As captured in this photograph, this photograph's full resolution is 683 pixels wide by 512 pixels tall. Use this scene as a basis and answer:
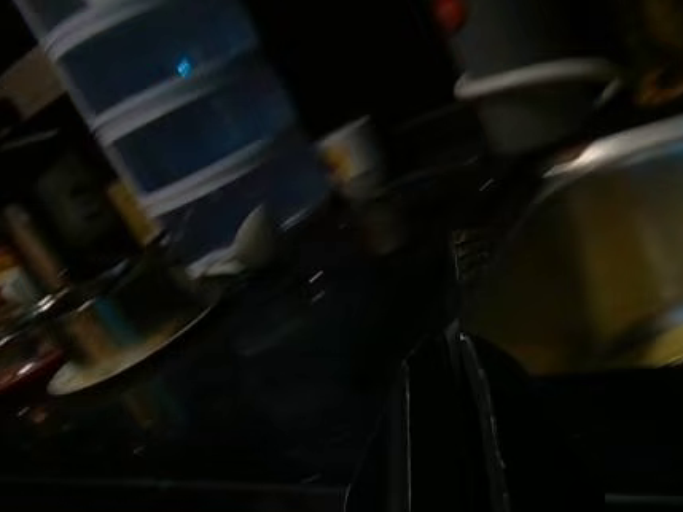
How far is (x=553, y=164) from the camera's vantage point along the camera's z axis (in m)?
0.603

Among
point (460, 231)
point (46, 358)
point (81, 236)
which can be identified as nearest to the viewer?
point (460, 231)

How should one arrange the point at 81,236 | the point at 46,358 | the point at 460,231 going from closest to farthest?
the point at 460,231 → the point at 46,358 → the point at 81,236

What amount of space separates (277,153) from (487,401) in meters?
0.690

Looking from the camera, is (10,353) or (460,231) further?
(10,353)

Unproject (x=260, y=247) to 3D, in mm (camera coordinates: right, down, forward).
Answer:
(-80, -10, 658)

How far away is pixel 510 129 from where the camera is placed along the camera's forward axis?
2.027 ft

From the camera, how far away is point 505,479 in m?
0.072

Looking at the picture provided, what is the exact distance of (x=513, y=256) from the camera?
20.26 inches

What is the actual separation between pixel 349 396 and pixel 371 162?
491 mm

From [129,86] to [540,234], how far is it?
18.33 inches

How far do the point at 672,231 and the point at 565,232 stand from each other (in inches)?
3.80

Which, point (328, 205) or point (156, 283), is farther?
point (328, 205)

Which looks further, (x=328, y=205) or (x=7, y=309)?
(x=7, y=309)

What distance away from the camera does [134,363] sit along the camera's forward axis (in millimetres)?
603

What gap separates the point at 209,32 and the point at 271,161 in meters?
0.157

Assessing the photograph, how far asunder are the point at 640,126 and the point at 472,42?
0.174 m

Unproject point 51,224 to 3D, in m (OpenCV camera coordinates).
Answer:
(-0.412, -0.045, 0.958)

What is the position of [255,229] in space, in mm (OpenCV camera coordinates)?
(-85, -27, 654)

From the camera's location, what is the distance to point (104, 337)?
0.604m

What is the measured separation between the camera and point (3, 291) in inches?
42.37

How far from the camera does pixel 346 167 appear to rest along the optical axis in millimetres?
789

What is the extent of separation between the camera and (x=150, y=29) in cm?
70.9
